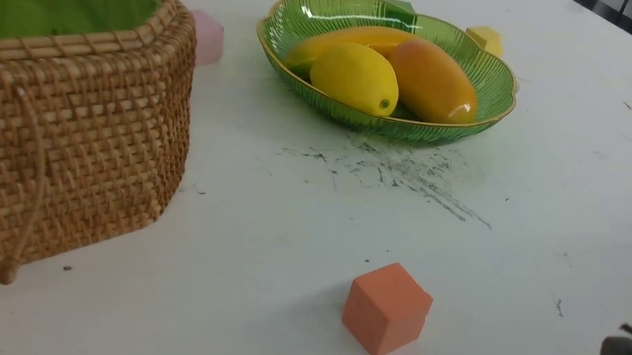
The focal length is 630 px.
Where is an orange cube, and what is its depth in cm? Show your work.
Position in the image: (386, 308)
Edge pixels: (354, 337), (416, 281)
Apparent size = sqrt((416 - 354)**2 + (337 - 281)**2) = 84 px
Real size ~ 4.8 cm
Depth = focal length * real size / apparent size = 630 * 4.8 / 84 = 36.0 cm
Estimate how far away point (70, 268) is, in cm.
34.4
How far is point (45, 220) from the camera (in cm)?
34.0
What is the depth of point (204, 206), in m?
0.415
